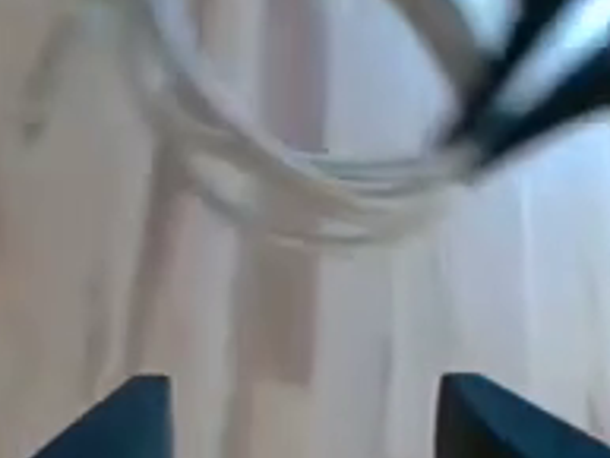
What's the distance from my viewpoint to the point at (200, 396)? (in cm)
38.5 centimetres
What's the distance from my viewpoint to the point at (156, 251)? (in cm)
39.5 centimetres
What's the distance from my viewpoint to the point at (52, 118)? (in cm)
38.4 centimetres
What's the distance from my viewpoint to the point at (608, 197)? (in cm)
62.5 centimetres
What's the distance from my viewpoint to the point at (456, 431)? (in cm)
9.9 centimetres
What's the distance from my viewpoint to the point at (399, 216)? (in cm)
31.7 centimetres
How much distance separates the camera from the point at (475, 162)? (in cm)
32.4 centimetres
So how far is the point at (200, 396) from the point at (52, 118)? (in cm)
12.0 centimetres
